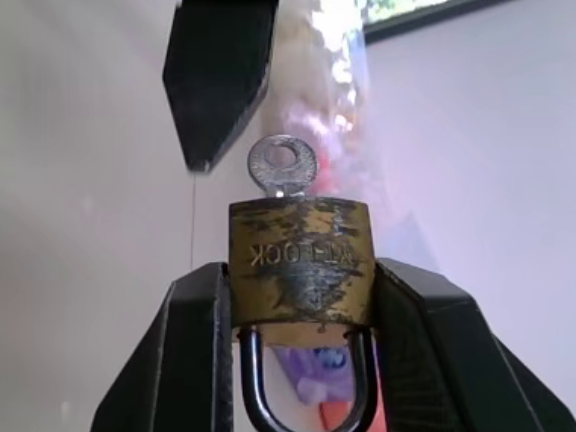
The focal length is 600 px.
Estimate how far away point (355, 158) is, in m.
0.514
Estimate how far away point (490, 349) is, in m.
0.068
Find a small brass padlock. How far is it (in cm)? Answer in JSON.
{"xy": [302, 252], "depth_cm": 9.5}
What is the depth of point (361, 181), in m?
0.516
